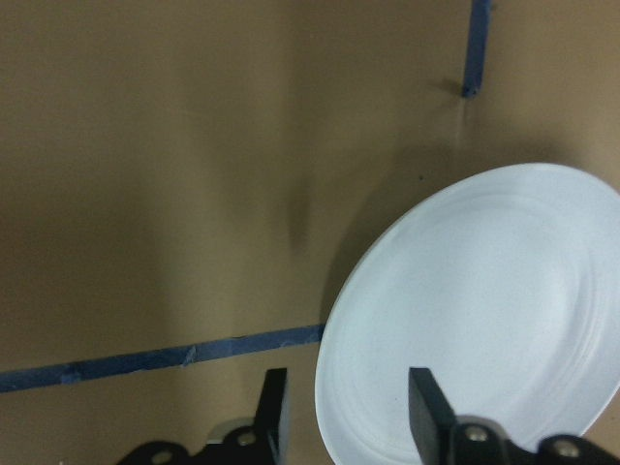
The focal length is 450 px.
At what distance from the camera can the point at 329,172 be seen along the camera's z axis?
203 mm

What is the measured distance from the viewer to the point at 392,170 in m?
0.211

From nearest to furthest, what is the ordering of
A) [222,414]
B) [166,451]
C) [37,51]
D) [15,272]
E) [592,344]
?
[166,451] < [37,51] < [15,272] < [222,414] < [592,344]

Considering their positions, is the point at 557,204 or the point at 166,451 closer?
the point at 166,451

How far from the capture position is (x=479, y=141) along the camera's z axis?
0.718 feet

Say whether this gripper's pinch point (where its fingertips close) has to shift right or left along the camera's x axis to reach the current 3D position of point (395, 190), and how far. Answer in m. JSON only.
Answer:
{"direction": "right", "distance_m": 0.027}

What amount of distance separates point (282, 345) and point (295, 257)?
4.7cm

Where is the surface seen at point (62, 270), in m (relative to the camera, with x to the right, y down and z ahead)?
(-0.102, 0.015, 0.183)

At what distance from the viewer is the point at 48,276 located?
18.3cm

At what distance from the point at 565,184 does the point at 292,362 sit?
16.1 cm

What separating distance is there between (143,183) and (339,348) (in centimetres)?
11.6

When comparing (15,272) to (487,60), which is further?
(487,60)

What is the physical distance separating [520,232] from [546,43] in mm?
93

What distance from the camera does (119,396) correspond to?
8.20 inches

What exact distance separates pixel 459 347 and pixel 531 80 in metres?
0.144

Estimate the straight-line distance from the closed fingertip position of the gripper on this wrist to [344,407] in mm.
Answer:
75

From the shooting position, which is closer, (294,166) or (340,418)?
(294,166)

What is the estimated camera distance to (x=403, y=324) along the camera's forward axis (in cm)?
23.5

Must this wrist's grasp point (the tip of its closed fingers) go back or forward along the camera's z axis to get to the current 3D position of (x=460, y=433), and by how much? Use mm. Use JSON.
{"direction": "back", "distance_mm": 50}

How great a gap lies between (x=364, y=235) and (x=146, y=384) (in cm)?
12.4

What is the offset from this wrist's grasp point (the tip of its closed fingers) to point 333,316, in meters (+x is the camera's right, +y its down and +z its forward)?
(-0.003, -0.022, 0.035)

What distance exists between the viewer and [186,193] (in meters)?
0.188

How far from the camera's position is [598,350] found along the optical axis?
10.46 inches

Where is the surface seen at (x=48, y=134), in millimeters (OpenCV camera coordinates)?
(-98, -37, 167)

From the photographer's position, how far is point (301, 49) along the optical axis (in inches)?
7.18

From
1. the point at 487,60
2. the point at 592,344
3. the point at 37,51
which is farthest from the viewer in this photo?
the point at 592,344

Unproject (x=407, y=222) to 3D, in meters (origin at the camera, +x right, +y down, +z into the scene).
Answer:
(0.040, -0.005, 0.191)
